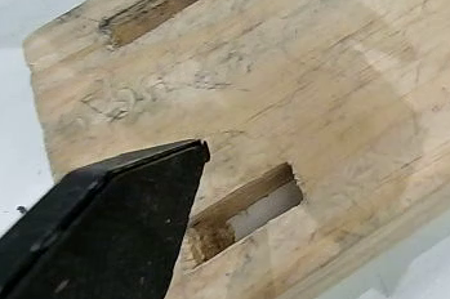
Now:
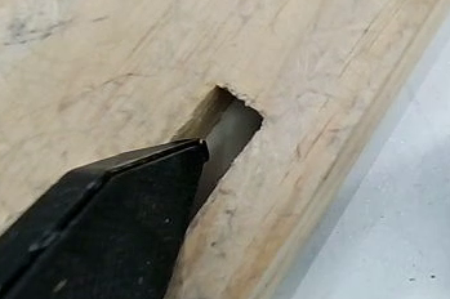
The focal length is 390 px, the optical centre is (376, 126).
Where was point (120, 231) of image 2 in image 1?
on the gripper
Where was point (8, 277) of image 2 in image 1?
on the gripper
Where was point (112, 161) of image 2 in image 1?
on the gripper
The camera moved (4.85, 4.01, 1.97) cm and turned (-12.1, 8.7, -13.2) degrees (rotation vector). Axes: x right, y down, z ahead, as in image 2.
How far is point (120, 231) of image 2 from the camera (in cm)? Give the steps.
Match in image 1: it moves with the camera, so can't triangulate
Depth ≈ 6.8 cm
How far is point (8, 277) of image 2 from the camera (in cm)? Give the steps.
Match in image 1: it moves with the camera, so can't triangulate
Depth ≈ 4.9 cm
